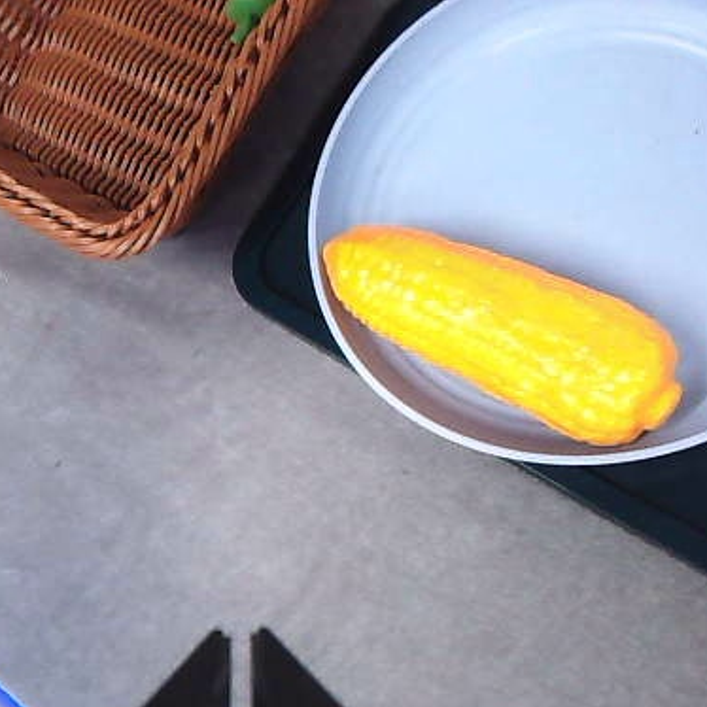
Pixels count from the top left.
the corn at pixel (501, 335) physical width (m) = 0.05
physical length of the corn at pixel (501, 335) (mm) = 136
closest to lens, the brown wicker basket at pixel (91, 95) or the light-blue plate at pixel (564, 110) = light-blue plate
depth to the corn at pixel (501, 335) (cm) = 29
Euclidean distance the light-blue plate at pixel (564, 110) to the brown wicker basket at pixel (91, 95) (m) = 0.22
